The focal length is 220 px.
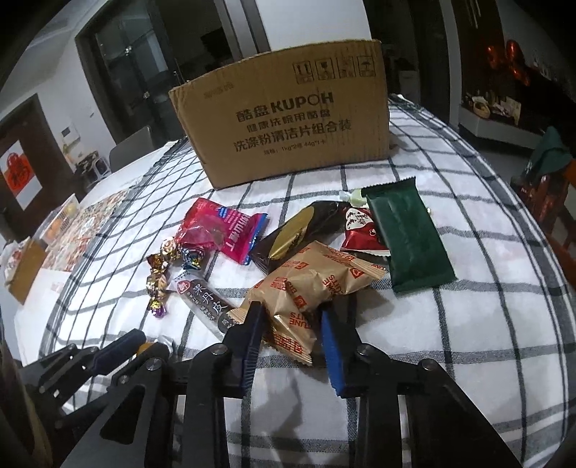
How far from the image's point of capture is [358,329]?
0.127 m

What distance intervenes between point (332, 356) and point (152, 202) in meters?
0.386

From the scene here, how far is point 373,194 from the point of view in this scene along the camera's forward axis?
16.5 centimetres

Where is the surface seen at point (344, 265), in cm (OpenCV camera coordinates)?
(2.7, 0.9, 11.3)

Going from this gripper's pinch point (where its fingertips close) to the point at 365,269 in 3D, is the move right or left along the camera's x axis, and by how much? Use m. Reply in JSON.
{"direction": "right", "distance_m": 0.037}

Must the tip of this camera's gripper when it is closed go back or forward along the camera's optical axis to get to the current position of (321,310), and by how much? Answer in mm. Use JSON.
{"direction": "back", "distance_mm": 19}

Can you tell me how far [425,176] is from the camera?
0.207 meters

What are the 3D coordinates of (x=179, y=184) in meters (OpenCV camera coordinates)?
(-0.196, -0.110, 0.342)

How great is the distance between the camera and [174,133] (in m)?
1.472

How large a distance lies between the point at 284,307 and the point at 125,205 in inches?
18.46

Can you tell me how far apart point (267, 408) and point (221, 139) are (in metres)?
0.256

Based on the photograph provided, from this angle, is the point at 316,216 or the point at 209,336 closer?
the point at 209,336

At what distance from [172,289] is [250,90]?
20.6 centimetres

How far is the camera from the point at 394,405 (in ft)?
0.157

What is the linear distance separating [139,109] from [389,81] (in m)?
3.194

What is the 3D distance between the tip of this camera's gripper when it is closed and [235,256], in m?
0.080

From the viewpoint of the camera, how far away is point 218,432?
41 mm

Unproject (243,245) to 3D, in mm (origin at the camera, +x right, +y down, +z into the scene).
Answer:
(-42, -2, 190)

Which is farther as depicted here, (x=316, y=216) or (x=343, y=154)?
(x=343, y=154)

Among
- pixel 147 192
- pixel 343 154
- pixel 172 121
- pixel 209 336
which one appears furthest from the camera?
pixel 172 121

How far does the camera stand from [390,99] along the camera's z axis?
0.448 meters

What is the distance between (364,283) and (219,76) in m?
0.226

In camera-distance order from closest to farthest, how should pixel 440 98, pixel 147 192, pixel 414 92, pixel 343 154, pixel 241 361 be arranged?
pixel 241 361
pixel 343 154
pixel 147 192
pixel 440 98
pixel 414 92

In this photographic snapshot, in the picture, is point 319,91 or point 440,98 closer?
point 319,91

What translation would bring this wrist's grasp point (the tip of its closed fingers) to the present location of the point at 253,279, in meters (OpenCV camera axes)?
(-0.031, -0.012, 0.042)

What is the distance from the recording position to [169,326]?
0.157 meters

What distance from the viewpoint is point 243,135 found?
8.69 inches
